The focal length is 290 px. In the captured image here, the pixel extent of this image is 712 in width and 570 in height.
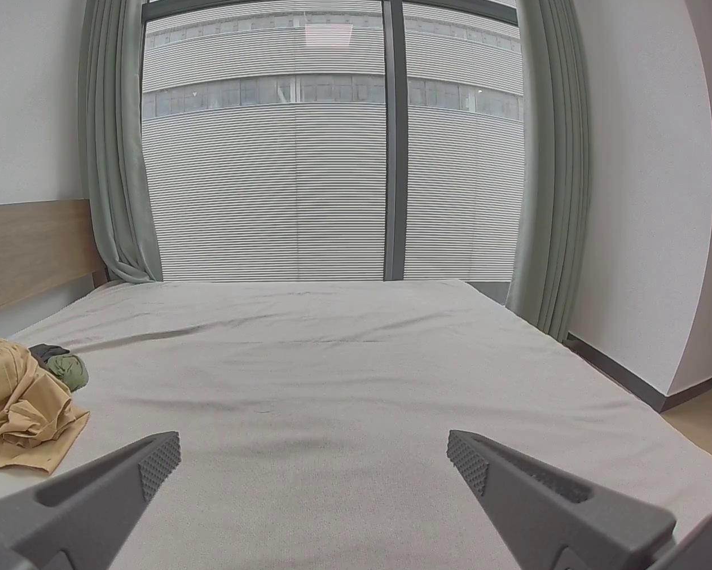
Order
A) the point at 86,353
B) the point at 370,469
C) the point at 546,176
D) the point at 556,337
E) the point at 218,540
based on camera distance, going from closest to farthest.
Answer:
1. the point at 218,540
2. the point at 370,469
3. the point at 86,353
4. the point at 546,176
5. the point at 556,337

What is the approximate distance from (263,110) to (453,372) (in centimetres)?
149.4

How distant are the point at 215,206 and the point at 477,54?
170.4 cm

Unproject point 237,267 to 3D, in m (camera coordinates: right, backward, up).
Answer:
(-0.656, -1.528, 0.101)

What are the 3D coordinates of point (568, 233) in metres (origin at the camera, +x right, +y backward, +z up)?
(1.230, -1.494, 0.289)

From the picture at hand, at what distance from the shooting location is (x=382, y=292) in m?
1.313

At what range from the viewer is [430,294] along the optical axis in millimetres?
1297

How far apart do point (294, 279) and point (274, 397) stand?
43.19 inches

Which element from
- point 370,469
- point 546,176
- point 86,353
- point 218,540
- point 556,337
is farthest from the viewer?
point 556,337

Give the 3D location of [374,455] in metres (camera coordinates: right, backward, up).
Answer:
(0.036, -0.429, -0.271)

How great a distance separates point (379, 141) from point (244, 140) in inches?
28.66

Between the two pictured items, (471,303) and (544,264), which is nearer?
(471,303)

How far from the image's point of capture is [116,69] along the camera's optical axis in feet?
3.173

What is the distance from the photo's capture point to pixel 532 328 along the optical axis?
95.0 centimetres

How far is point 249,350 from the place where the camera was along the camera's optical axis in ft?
2.426

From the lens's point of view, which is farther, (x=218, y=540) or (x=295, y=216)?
(x=295, y=216)

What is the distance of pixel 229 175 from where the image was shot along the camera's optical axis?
1.401 m

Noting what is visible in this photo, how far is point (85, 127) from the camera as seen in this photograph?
3.291 ft

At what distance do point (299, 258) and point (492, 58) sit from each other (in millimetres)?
1614

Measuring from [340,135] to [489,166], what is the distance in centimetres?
82.8

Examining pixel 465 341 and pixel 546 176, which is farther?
pixel 546 176

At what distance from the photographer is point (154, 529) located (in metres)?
0.247

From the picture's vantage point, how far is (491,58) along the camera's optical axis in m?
1.358
